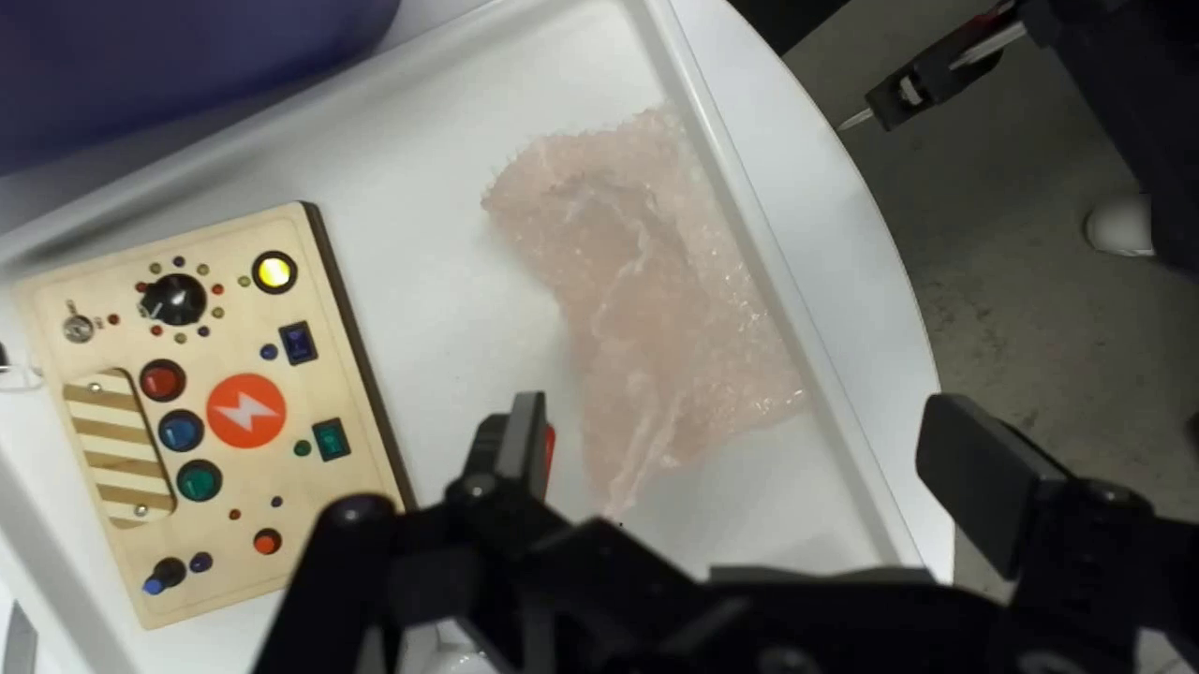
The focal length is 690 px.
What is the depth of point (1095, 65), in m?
0.272
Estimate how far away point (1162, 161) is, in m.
0.273
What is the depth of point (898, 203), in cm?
122.8
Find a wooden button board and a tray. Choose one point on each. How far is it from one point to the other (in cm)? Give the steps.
Wooden button board: pixel (214, 411), depth ≈ 37.2 cm
Tray: pixel (451, 112), depth ≈ 38.7 cm
Difference in the image plane ≈ 20.8 cm
Depth difference = 38.7 - 37.2 = 1.5 cm
Straight-line distance = √(difference in the image plane² + depth difference²) = √(20.8² + 1.5²) = 20.9 cm
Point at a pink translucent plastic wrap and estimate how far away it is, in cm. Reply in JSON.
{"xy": [656, 309], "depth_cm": 40.0}
